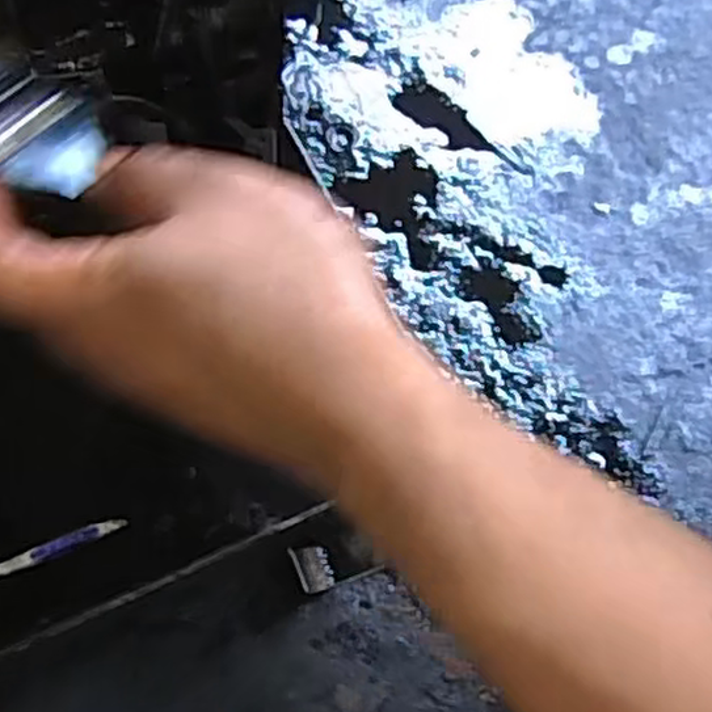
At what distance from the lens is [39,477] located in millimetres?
479

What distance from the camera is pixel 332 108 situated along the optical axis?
0.608m

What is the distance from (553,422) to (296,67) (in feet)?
0.962

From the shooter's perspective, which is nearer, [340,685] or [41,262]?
[41,262]

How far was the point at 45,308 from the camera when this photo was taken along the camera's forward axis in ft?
0.783

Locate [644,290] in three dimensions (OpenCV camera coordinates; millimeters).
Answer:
(177, -39, 578)

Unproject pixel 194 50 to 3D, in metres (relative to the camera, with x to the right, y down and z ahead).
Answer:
(-0.063, -0.117, 0.348)

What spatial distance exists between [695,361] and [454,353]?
146 millimetres

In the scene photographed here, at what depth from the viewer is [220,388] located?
0.228 metres

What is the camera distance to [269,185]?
243 mm

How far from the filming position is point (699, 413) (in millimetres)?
549

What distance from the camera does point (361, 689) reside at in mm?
460

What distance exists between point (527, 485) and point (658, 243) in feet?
1.387

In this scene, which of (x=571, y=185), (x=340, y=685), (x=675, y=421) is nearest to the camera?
(x=340, y=685)

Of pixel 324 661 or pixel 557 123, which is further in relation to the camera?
pixel 557 123

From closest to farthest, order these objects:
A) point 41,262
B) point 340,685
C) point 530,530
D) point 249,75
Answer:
point 530,530 → point 41,262 → point 249,75 → point 340,685

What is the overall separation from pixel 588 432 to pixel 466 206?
0.164 meters

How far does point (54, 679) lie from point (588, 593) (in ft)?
1.109

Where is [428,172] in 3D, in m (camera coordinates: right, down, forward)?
(0.045, -0.118, 0.597)

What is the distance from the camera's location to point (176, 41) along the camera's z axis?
0.340 meters

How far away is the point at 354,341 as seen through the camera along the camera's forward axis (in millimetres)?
220

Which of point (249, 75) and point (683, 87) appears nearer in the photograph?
point (249, 75)

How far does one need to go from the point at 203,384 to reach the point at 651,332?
1.320ft
